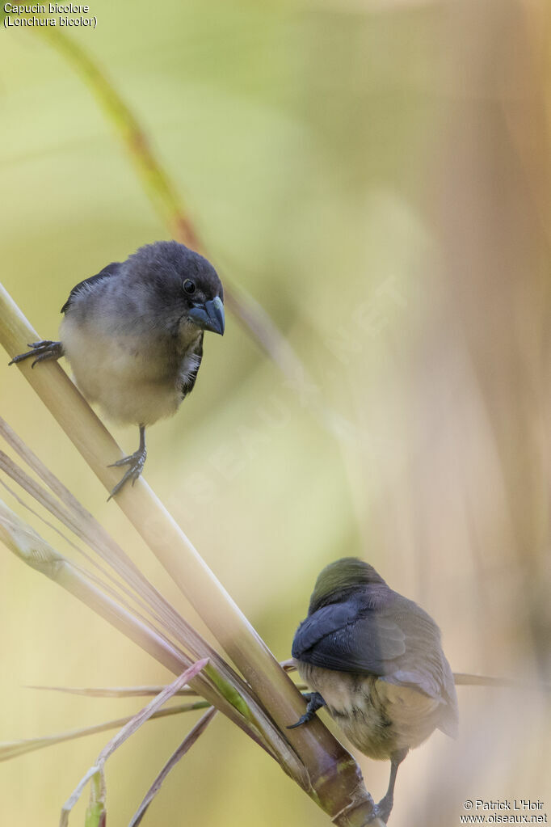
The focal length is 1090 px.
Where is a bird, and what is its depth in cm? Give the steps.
Position in the image: (138, 335)
Edge pixels: (111, 496), (180, 246)
Apparent size = √((180 − 111)² + (496 − 246)²) = 259 px
True size ≈ 6.2 cm
Depth = focal length × true size / apparent size = 1090 × 6.2 / 259 = 26.1 cm
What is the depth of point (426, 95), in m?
0.278
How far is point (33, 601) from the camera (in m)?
0.251
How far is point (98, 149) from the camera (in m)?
0.263
